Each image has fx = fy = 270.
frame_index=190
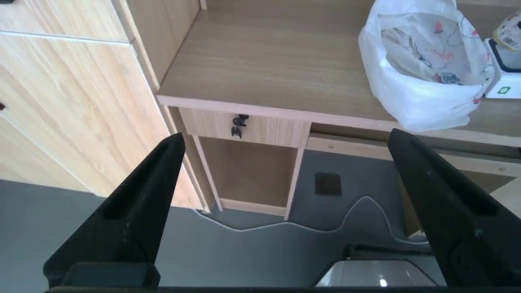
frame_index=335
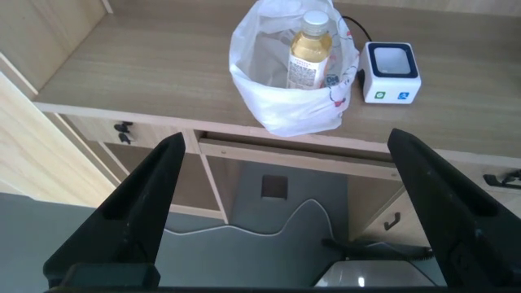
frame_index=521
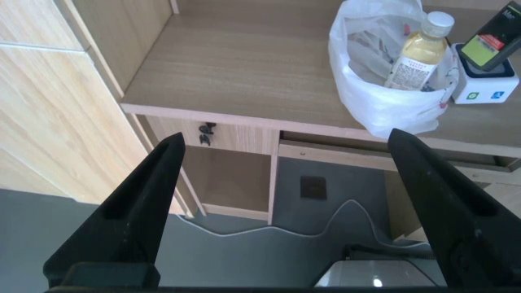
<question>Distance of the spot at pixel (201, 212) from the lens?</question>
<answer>1.082 meters</answer>
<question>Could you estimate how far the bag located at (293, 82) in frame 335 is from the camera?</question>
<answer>0.464 meters</answer>
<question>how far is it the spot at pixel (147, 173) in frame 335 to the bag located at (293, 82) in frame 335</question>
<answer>0.398 meters</answer>
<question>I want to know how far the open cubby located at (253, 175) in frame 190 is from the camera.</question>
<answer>1.079 meters</answer>
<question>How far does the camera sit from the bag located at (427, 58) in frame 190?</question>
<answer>0.597 meters</answer>
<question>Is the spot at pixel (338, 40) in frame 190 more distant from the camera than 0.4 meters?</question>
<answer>yes</answer>
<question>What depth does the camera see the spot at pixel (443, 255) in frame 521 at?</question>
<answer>0.092 meters</answer>
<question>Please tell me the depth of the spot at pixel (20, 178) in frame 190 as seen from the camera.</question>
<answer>1.106 meters</answer>
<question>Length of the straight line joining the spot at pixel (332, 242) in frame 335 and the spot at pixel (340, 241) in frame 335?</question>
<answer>0.037 meters</answer>
